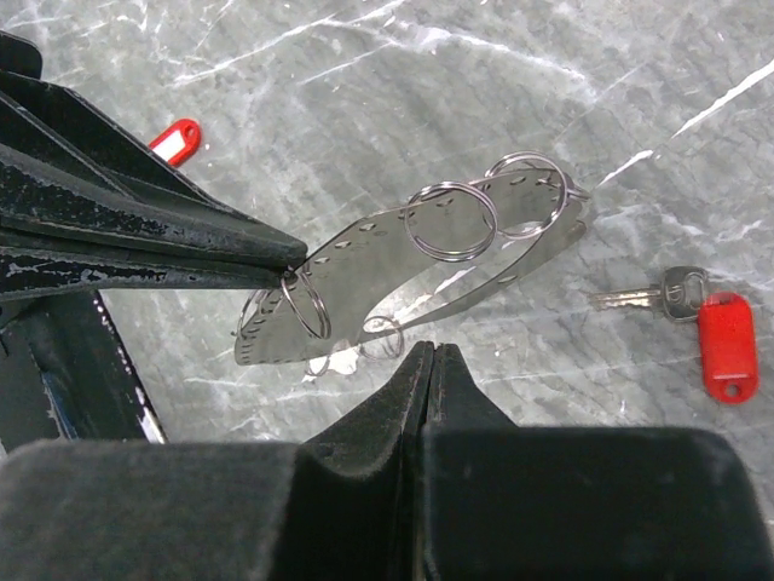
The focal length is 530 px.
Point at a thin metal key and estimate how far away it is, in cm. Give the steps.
Pixel: (674, 297)
Opposite edges: (600, 294), (708, 294)
Span in pixels = 708 - 600 = 108 px
Actual span ≈ 4.7 cm
Depth = focal length × actual span / span in pixels = 530 × 4.7 / 108 = 23.1 cm
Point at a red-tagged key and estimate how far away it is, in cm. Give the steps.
Pixel: (725, 321)
Opposite edges: (722, 292), (734, 404)
Span in pixels = √((734 - 722)² + (404 - 292)²) = 113 px
Actual span ≈ 4.9 cm
Depth = focal length × actual span / span in pixels = 530 × 4.9 / 113 = 23.0 cm
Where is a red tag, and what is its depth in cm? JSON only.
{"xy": [175, 144], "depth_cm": 31.3}
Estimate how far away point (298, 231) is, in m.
0.29
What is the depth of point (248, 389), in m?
0.30
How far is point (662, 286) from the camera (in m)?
0.24
